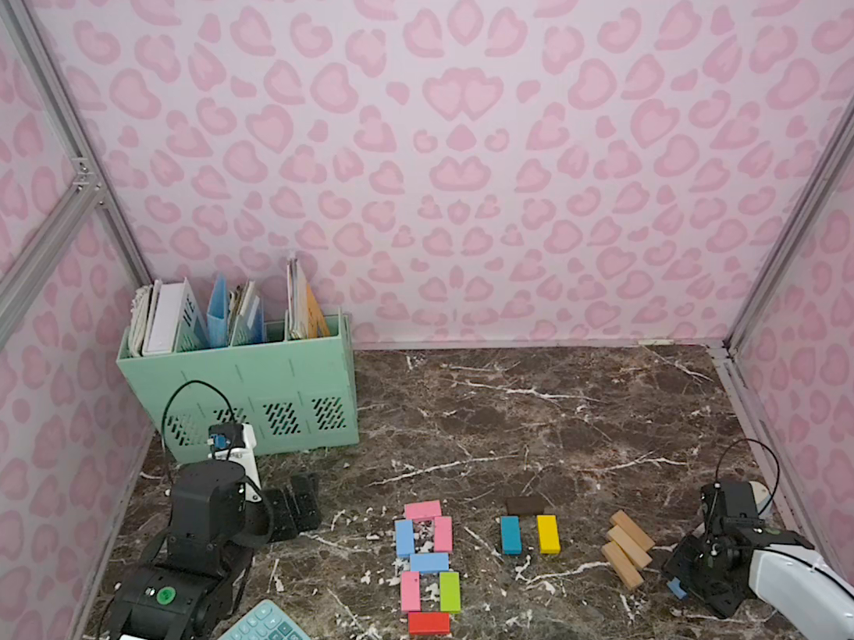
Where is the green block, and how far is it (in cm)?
(450, 584), 90.3 cm
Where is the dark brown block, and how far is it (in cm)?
(517, 504), 99.3 cm
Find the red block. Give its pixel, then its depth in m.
(424, 623), 0.867 m
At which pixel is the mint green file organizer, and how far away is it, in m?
(297, 392), 0.954 m
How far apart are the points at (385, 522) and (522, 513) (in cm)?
23.2
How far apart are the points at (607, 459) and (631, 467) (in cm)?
4.2
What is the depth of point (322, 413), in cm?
100.1
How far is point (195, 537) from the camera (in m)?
0.536
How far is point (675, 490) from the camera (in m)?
1.014
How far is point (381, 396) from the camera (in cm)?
115.8
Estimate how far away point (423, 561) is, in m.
0.921
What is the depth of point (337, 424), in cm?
103.0
